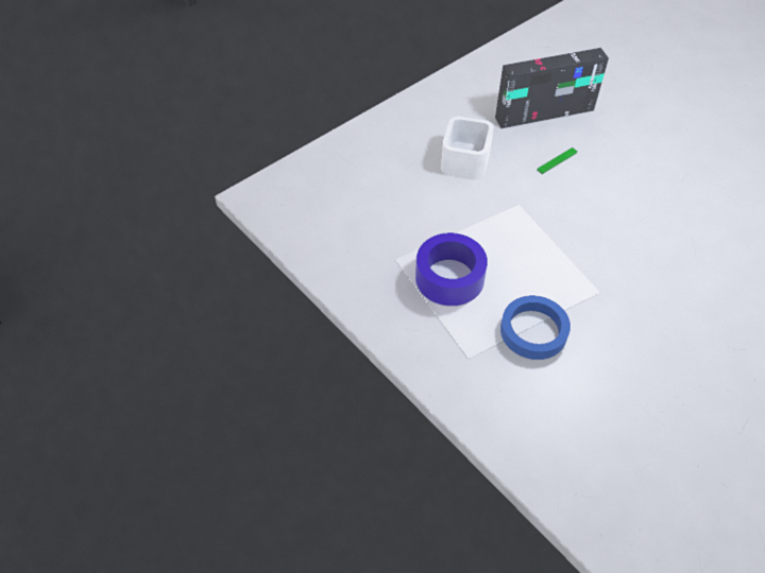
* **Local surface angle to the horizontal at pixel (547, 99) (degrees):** 90
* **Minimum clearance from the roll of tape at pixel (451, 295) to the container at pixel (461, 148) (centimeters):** 18
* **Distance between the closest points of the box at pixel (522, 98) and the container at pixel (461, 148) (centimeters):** 6
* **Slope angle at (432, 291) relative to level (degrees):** 90
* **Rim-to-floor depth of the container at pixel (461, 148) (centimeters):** 5
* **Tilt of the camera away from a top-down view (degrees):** 37
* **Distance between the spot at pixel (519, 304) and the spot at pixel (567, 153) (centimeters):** 38
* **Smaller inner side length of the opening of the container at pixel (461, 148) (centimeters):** 7
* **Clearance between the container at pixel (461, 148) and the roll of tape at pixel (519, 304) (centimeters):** 29
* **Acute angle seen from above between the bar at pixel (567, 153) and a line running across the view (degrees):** 37
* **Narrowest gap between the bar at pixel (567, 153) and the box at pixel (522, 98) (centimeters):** 9
